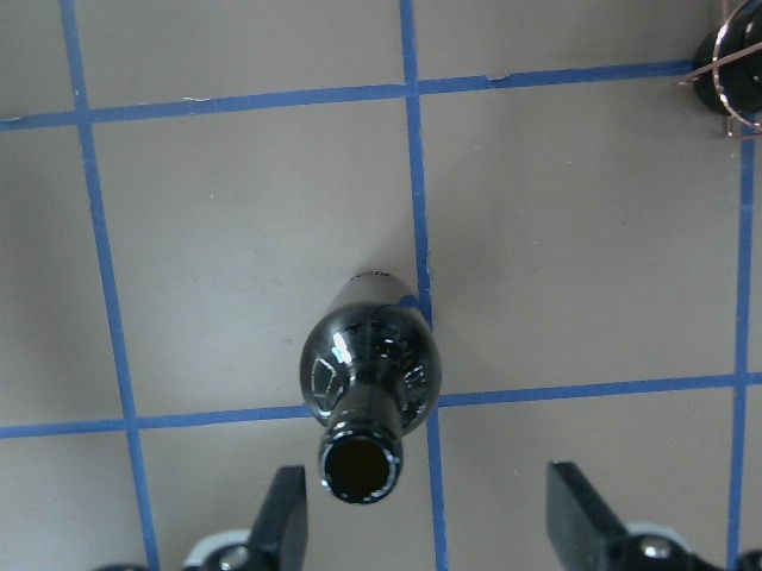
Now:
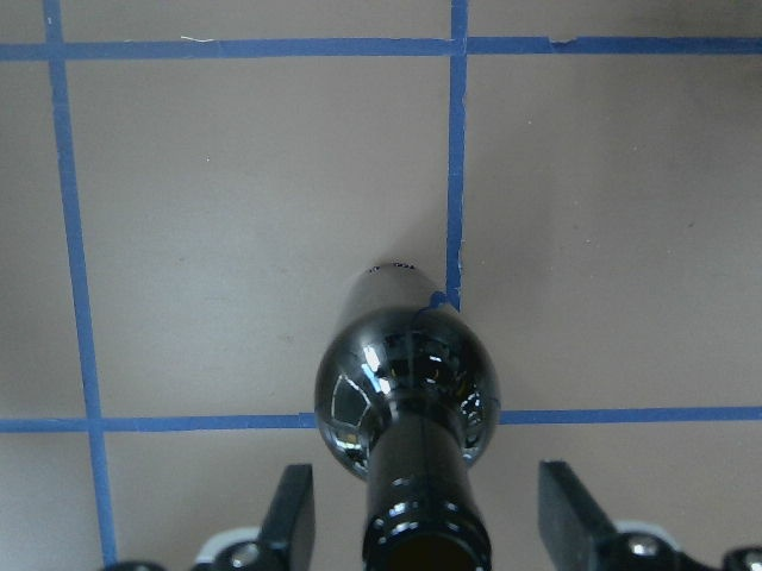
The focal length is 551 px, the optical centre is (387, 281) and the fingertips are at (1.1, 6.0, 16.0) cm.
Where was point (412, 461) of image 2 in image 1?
[357, 405]
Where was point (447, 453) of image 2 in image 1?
[385, 401]
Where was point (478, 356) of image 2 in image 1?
[424, 338]
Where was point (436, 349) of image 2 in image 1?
[389, 334]
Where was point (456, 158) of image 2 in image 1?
[417, 181]
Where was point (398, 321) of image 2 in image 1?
[361, 314]
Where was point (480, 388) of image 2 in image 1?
[424, 363]
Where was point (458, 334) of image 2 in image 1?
[408, 322]
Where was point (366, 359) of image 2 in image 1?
[334, 343]
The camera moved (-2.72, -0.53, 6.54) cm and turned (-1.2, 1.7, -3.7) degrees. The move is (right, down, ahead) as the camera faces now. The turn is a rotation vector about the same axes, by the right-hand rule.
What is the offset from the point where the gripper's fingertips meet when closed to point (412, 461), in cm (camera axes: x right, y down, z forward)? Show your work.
Same point in image 1: (357, 405)
Lens distortion: small
Without the rotation = (357, 405) rotated by (1.2, -1.7, 3.7) degrees = (333, 390)
Parallax in x = 333 - 412 = -79 px
Pixels from centre = 333 - 387 = -54 px
Depth = (focal length * move right - pixels from centre * move ahead) / parallax = (551 * (-2.72) - (-54) * 6.54) / (-79) = (-1498.72 - (-353.16)) / (-79) = -1145.56 / (-79) = 14.5 cm
Right of the camera = (x - centre x) * depth / focal length = (412 - 387) * 14.5 / 551 = 0.7 cm
Down from the camera = (y - centre y) * depth / focal length = (461 - 281) * 14.5 / 551 = 4.7 cm
Offset = (right, down, depth) - fingertips = (0.7, 4.7, 14.5) - (1.1, 6.0, 16.0) = (-0.4, -1.3, -1.5) cm
If I closed now, would that point be between the fingertips? maybe
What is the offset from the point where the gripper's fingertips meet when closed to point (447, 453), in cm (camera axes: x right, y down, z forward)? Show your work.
Same point in image 1: (385, 401)
Lens distortion: small
Without the rotation = (385, 401) rotated by (1.2, -1.7, 3.7) degrees = (361, 388)
Parallax in x = 361 - 447 = -86 px
Pixels from centre = 361 - 387 = -26 px
Depth = (focal length * move right - pixels from centre * move ahead) / parallax = (551 * (-2.72) - (-26) * 6.54) / (-86) = (-1498.72 - (-170.04)) / (-86) = -1328.68 / (-86) = 15.4 cm
Right of the camera = (x - centre x) * depth / focal length = (447 - 387) * 15.4 / 551 = 1.7 cm
Down from the camera = (y - centre y) * depth / focal length = (453 - 281) * 15.4 / 551 = 4.8 cm
Offset = (right, down, depth) - fingertips = (1.7, 4.8, 15.4) - (1.1, 6.0, 16.0) = (0.6, -1.2, -0.6) cm
If I closed now, would that point be between the fingertips? maybe
